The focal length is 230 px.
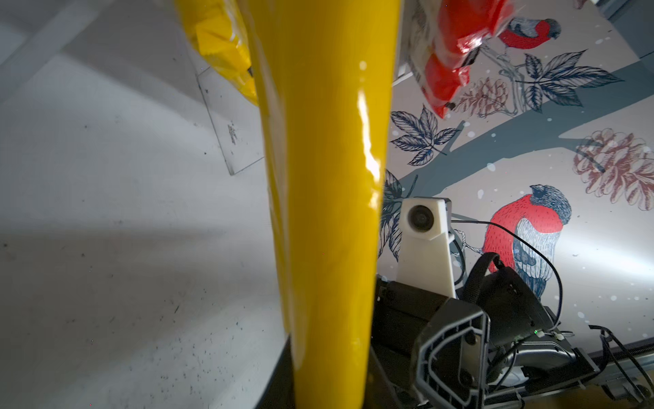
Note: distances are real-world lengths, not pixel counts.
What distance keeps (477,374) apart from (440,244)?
0.084 m

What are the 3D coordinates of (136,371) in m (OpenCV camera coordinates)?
(-0.153, 0.130, 0.185)

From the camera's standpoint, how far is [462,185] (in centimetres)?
67.1

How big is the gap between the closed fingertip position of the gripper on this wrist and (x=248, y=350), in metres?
0.263

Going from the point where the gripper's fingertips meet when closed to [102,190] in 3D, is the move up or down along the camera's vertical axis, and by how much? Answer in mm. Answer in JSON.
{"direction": "up", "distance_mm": 59}

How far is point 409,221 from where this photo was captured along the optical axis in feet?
0.655

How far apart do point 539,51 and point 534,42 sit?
0.098ft

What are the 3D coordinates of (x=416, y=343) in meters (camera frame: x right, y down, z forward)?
(0.045, 0.067, 0.114)

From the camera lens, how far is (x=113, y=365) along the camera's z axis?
0.572ft

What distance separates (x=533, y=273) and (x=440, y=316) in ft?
2.261

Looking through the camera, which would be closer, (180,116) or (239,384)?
(239,384)

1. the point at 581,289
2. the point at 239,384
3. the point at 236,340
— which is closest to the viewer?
the point at 239,384

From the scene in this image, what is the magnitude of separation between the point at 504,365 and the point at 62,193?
47.7 cm

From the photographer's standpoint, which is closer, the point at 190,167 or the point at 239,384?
the point at 239,384

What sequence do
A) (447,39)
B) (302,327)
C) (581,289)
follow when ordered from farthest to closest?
(581,289) > (447,39) > (302,327)

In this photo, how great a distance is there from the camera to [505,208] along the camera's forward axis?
0.638 m

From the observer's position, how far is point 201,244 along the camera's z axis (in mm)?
298

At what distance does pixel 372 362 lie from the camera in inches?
2.76

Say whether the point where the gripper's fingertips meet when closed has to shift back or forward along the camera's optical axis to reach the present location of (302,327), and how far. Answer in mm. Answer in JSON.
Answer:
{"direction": "back", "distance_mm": 40}

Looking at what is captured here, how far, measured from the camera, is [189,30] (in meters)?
0.128

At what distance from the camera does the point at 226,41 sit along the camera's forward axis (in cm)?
13.8

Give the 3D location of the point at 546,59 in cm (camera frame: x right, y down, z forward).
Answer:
(60.5, -35.7, 62.9)

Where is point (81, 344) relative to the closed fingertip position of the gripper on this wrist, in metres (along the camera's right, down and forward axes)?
(-0.173, 0.046, 0.069)

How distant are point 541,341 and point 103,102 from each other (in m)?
0.621

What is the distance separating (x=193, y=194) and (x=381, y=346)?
0.949ft

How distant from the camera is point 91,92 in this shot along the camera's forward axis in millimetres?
244

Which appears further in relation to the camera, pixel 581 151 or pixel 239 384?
pixel 581 151
